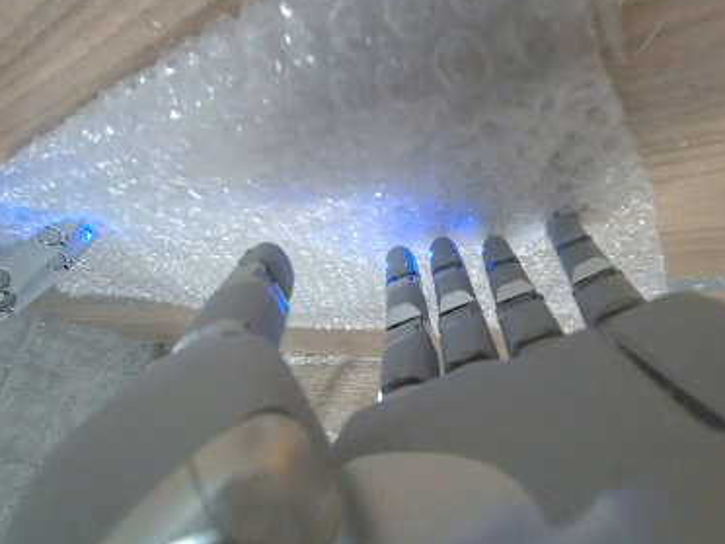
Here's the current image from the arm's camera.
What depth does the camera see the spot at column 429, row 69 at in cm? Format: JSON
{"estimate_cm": 9.5}

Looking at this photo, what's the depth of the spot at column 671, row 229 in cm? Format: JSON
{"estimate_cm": 13.7}

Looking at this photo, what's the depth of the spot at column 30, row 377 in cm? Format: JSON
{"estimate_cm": 84.7}

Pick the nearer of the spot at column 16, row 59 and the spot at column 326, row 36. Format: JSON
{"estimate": "spot at column 326, row 36"}

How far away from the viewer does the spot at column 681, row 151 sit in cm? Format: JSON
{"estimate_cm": 10.6}

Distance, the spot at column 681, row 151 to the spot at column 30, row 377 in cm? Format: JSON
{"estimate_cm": 100.4}

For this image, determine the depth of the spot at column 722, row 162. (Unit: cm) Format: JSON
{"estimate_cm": 10.6}

